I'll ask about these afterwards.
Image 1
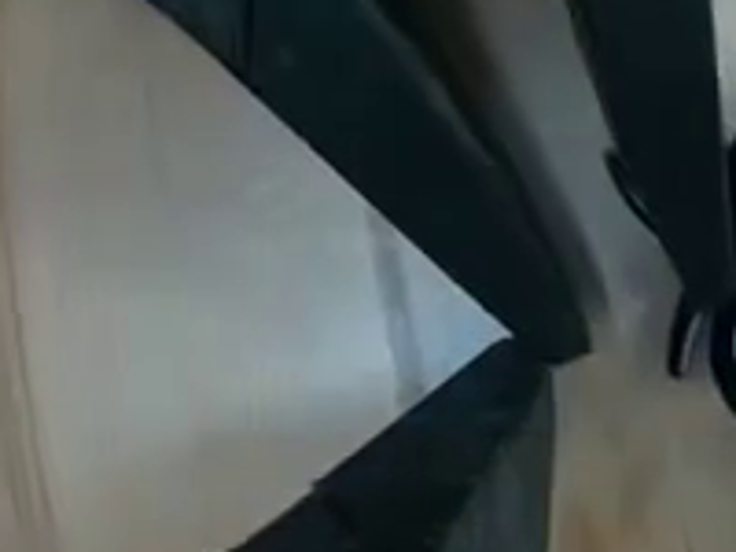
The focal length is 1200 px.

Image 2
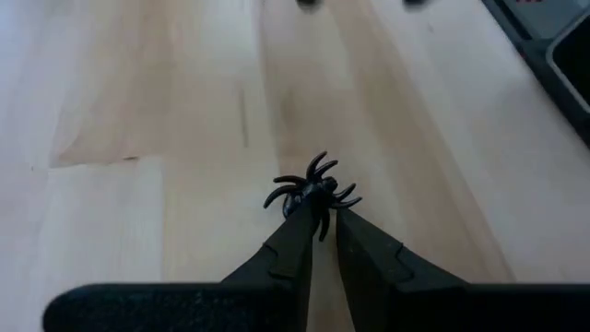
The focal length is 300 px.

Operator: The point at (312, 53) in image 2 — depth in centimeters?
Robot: 15.3 centimetres
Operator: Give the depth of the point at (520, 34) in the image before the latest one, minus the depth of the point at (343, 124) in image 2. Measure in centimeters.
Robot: -2.1 centimetres
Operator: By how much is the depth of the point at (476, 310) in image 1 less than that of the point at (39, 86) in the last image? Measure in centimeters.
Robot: 2.1 centimetres
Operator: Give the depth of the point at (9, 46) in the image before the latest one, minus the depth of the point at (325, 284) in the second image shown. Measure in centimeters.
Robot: 2.1 centimetres
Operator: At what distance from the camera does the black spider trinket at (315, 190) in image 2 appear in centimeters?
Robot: 11.0 centimetres
